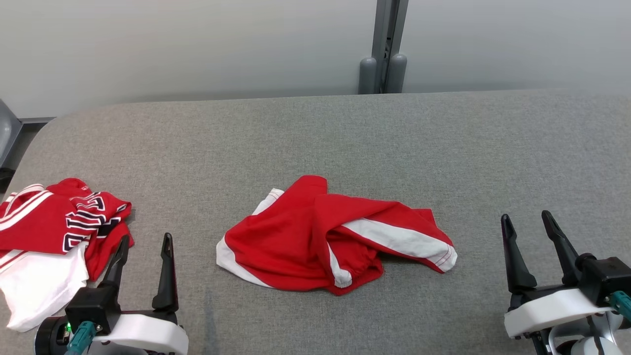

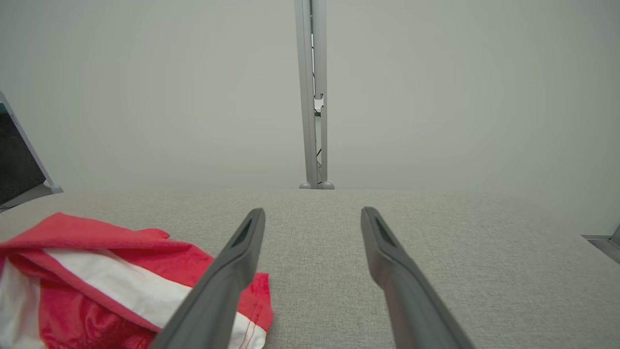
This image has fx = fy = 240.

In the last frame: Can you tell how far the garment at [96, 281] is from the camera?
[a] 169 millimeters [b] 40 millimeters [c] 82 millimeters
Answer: [a]
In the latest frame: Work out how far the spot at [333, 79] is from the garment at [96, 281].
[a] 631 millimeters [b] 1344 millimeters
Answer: [a]
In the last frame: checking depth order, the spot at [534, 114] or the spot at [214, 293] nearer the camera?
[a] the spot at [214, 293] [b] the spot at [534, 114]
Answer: [a]
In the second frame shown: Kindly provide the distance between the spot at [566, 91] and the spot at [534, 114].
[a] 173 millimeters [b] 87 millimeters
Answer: [b]
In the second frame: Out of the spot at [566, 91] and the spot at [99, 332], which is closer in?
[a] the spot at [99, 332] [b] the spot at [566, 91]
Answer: [a]
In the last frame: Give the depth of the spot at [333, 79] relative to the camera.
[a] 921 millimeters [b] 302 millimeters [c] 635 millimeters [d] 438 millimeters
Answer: [c]
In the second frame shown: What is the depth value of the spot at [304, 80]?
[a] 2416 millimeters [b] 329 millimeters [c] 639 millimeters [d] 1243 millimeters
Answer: [c]
